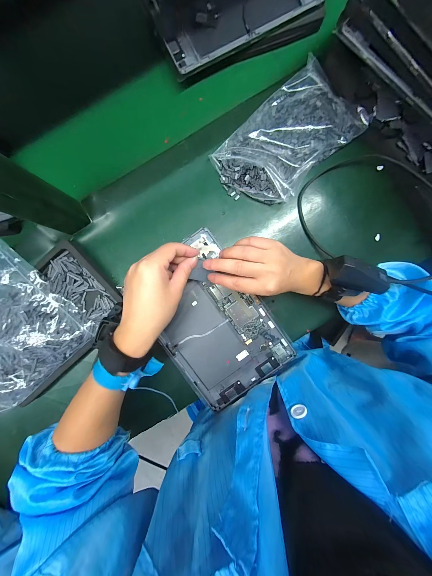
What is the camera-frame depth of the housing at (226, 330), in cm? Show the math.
Edge pixels: (184, 240), (279, 370)
Physical span across the line of sight ≈ 26.0 cm
Apparent span = sqrt((279 - 184)^2 + (370 - 240)^2) = 161 px
Focal length ≈ 200 px
Distance = focal length * physical span / apparent span = 200 * 26.0 / 161 = 32.3 cm
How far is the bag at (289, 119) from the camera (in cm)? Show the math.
Edge pixels: (229, 194), (335, 94)
Physical span across the line of sight ≈ 23.6 cm
Apparent span = sqrt((335 - 229)^2 + (194 - 94)^2) = 146 px
Distance = focal length * physical span / apparent span = 200 * 23.6 / 146 = 32.3 cm
